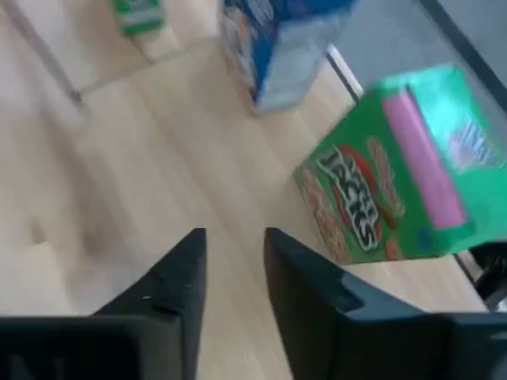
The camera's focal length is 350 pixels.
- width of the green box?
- Looks like 7.2 cm.
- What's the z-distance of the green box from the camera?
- 13.4 cm from the camera.
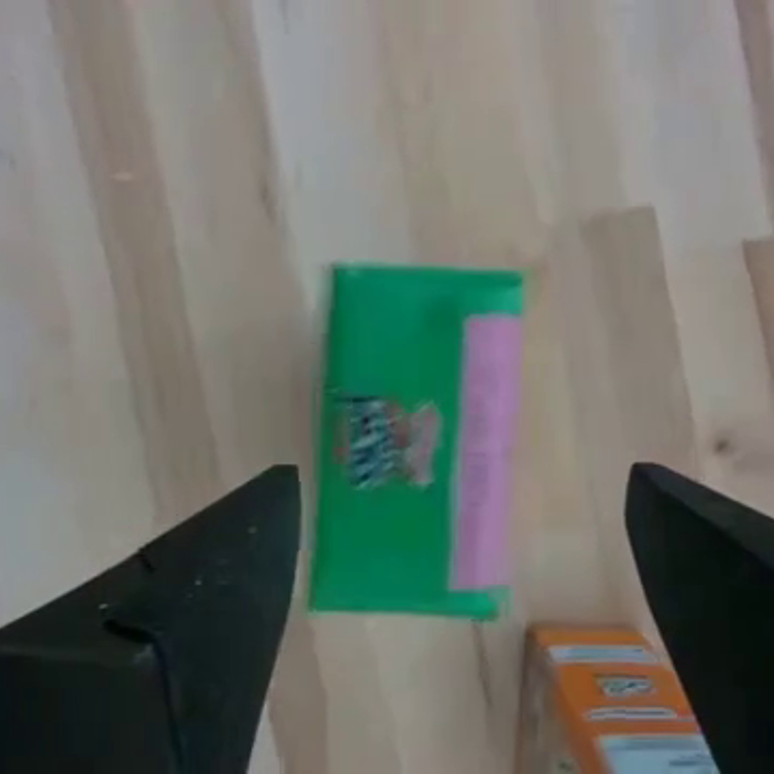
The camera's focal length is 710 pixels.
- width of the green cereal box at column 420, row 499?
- Looks like 3.9 cm.
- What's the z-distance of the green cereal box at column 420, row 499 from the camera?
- 14.1 cm from the camera.
